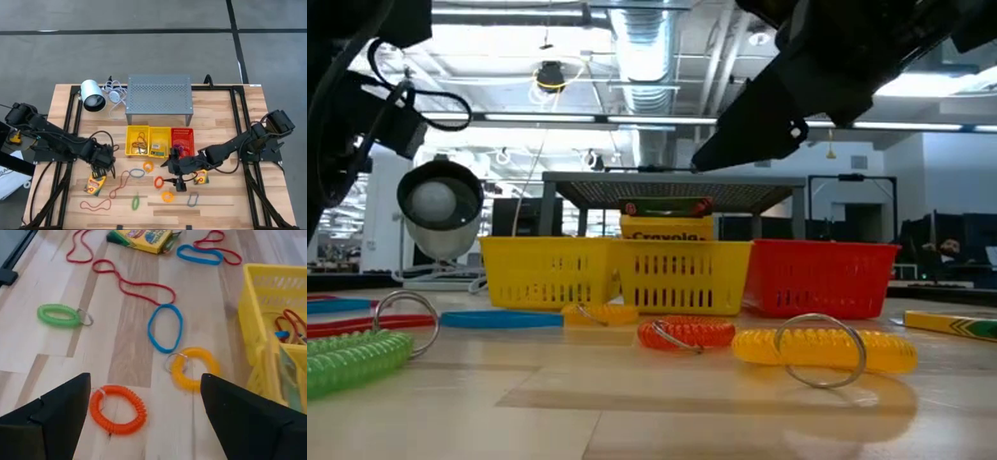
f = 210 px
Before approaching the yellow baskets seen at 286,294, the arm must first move 0.179 m right and 0.027 m up.
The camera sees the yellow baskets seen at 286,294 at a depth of 0.244 m.
